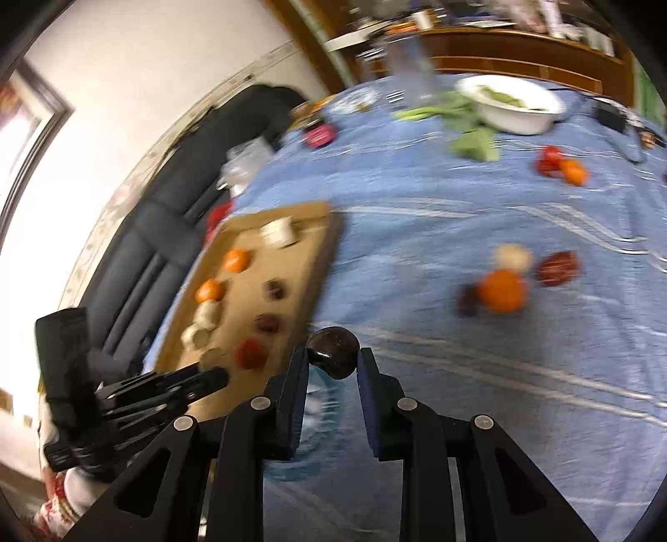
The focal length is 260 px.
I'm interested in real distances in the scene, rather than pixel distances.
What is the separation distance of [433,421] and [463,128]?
1.223 ft

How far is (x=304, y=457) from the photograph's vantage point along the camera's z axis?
184 mm

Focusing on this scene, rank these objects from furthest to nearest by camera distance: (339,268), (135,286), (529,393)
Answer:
(135,286), (339,268), (529,393)

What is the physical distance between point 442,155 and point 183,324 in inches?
16.44

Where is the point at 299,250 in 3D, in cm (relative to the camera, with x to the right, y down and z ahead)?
(-3.6, -4.5, 30.5)

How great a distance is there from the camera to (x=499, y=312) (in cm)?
16.8

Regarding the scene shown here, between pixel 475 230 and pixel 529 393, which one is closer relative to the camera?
pixel 529 393

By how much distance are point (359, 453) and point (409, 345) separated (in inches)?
3.77

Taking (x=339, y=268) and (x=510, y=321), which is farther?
(x=339, y=268)

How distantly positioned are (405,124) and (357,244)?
10.03 inches

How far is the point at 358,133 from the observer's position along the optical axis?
39.2cm

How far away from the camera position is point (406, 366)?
0.186 meters

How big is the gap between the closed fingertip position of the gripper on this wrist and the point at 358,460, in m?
0.105

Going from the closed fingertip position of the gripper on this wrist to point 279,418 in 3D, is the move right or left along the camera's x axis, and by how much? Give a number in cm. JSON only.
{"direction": "left", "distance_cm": 1.7}

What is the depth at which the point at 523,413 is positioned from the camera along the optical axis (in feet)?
0.411

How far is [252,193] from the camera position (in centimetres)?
42.9

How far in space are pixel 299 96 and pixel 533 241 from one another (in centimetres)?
138.2

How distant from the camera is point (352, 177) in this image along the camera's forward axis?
31.9cm

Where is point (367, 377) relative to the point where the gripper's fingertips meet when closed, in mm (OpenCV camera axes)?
(14, -1, -32)

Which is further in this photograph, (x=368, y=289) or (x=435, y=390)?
(x=368, y=289)

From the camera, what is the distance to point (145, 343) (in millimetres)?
913

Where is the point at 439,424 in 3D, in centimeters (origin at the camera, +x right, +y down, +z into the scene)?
(3.4, 4.2, 6.6)

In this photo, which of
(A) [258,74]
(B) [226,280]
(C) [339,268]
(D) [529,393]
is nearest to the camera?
(D) [529,393]

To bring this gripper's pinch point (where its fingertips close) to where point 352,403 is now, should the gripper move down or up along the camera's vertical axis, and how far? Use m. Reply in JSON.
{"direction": "down", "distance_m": 0.057}

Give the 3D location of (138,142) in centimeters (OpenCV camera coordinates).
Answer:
(-95.9, -72.8, 85.8)

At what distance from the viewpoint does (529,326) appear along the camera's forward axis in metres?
0.151

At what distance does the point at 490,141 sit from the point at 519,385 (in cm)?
28.4
